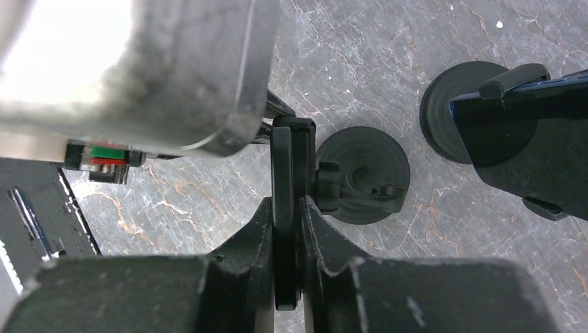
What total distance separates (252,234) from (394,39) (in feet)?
1.06

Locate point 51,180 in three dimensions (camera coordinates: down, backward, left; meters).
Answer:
(0.017, -0.387, 0.314)

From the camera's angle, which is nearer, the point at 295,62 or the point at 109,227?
the point at 295,62

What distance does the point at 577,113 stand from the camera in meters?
0.12

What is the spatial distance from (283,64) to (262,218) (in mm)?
279

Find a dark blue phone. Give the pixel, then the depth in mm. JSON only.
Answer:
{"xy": [528, 132], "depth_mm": 153}

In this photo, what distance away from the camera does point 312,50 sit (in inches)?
13.68

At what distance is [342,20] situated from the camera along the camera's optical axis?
1.122 ft

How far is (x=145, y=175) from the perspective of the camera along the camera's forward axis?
0.38 metres

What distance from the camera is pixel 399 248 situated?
0.35 metres

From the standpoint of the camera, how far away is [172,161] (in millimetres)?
372

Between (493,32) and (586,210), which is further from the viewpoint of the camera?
(493,32)

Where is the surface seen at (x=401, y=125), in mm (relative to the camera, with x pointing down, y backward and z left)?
(-48, -343, -125)

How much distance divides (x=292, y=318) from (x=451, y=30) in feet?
1.26

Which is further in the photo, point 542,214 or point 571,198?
point 542,214

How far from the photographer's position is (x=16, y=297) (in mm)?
400

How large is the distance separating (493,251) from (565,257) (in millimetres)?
77

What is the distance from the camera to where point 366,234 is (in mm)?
355
